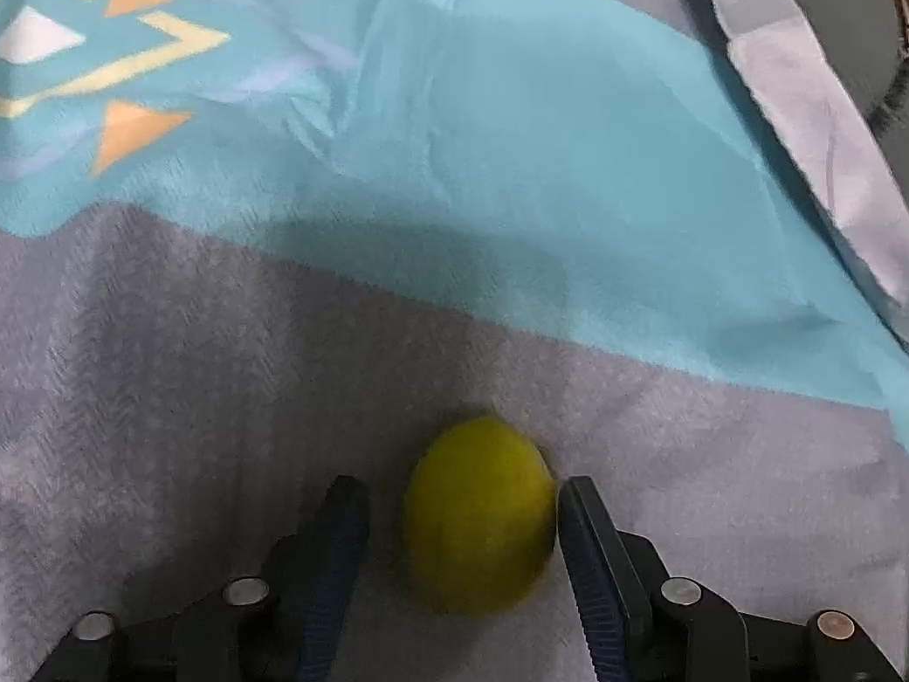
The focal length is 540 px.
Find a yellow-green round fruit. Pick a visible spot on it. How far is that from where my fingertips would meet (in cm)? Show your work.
Where the fingertips would meet: pixel (467, 492), depth: about 13.1 cm
Yellow-green round fruit: pixel (478, 503), depth: about 10.6 cm
Forward = object depth - fingertip depth = 10.6 - 13.1 = -2.5 cm
Right of the fingertips: about 0.2 cm
Down from the fingertips: about -0.4 cm
Total distance = sqrt(forward^2 + right^2 + down^2) = sqrt((-2.5)^2 + 0.2^2 + (-0.4)^2) = 2.5 cm
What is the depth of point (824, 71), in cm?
25.6
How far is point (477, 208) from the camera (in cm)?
16.7
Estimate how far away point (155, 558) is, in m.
0.09
